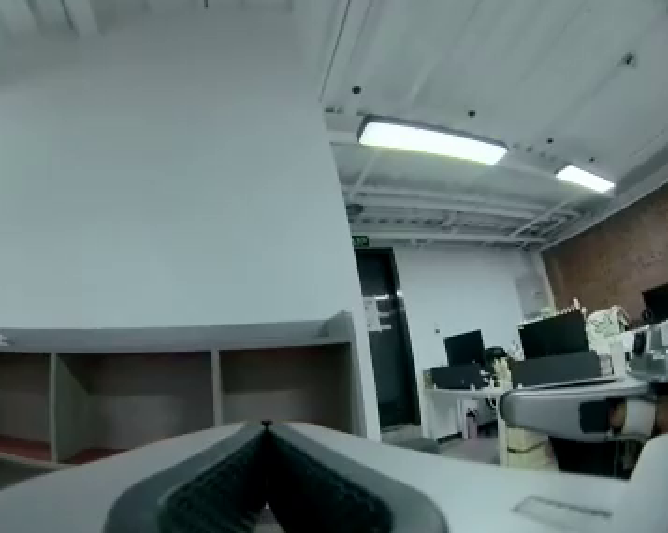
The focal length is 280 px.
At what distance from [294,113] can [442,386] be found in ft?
10.518

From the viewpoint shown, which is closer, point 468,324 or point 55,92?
point 55,92

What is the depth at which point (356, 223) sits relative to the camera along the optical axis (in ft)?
11.732

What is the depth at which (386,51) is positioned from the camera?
153.8 cm

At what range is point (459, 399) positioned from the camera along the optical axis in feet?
11.337

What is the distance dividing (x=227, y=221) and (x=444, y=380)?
3.177m

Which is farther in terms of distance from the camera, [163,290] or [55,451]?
[163,290]

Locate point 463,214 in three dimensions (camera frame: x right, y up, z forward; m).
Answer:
(1.741, 0.699, 3.784)

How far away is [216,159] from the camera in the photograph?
70.3cm

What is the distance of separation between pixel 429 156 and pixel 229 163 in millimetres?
2292

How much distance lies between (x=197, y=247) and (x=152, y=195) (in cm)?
19.9

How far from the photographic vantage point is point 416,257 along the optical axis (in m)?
4.083

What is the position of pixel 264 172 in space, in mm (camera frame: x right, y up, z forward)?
(-180, 258, 734)

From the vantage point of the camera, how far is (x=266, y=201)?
27.67 inches

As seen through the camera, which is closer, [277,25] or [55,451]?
[55,451]

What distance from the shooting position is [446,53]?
1.596 meters

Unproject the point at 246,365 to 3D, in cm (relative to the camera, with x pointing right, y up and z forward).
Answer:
(-17.7, -20.8, 54.3)

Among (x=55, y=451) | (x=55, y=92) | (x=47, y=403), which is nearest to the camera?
(x=55, y=451)

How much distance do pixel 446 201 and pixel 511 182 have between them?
0.911 metres

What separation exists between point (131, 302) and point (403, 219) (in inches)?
140.48

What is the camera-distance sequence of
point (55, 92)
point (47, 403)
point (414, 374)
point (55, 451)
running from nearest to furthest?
point (55, 451), point (47, 403), point (55, 92), point (414, 374)

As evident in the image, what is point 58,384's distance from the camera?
1.034 ft

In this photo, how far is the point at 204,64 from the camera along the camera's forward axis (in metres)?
0.846
